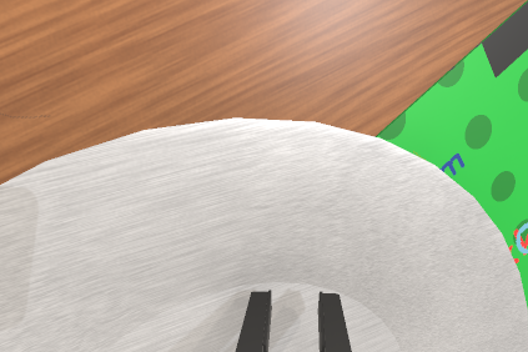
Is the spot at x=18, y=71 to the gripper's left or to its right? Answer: left
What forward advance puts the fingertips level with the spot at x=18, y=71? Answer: 1.3 cm
